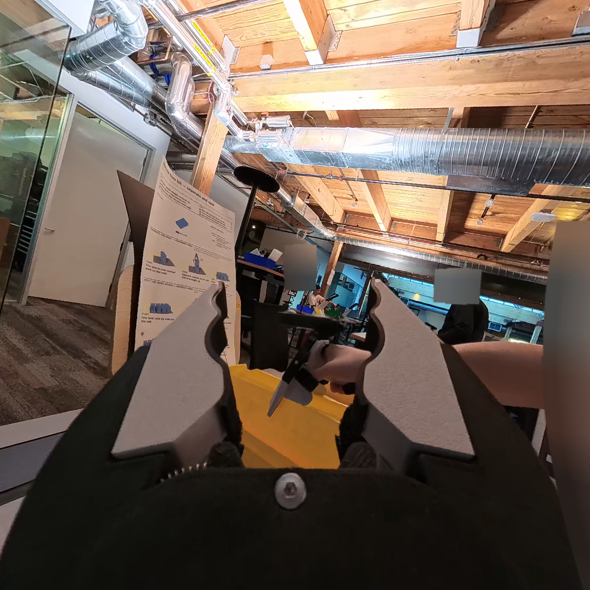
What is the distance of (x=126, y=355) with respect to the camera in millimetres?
479

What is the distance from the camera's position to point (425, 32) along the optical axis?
85.90 inches

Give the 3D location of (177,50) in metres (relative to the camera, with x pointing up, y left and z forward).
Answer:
(2.606, 1.251, 2.986)

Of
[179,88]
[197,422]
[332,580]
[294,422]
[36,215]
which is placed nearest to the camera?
[332,580]

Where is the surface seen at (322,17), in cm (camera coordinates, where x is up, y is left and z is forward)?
(233.4, -23.3, 235.0)

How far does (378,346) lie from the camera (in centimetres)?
9.1

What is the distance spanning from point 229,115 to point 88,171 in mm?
1985

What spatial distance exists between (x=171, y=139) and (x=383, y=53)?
10.706ft

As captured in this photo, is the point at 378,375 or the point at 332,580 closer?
the point at 332,580

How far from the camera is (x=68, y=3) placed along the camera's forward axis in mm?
1936

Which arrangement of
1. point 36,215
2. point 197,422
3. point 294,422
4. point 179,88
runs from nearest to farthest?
1. point 197,422
2. point 294,422
3. point 179,88
4. point 36,215

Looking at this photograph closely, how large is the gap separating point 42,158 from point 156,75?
1.602 meters

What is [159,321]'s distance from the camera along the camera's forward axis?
539 mm

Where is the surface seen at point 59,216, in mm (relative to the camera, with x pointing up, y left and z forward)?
(959, 2900, 3384)

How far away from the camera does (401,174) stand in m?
4.353

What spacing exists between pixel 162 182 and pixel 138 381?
0.586 metres

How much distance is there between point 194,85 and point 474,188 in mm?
3384

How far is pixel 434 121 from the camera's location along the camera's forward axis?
315.5 centimetres

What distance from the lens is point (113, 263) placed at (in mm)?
3957

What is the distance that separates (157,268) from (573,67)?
2750 millimetres

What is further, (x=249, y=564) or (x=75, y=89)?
(x=75, y=89)

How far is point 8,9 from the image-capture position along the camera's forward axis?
2.295 metres

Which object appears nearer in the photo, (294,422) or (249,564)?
(249,564)
